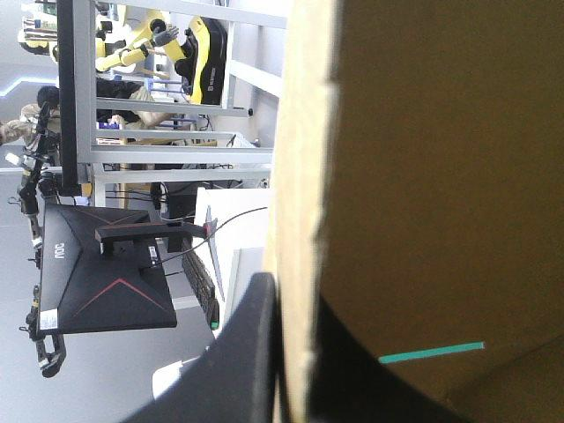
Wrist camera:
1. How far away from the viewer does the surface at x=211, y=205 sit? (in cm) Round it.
180 centimeters
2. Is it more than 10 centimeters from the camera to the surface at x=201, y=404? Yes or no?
No
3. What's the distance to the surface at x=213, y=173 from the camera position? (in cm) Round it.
228 centimeters
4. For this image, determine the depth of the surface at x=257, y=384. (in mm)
68 millimeters
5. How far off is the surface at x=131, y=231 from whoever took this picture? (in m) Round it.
1.67 meters
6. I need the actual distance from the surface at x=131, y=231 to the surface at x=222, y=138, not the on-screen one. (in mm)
1575 millimeters
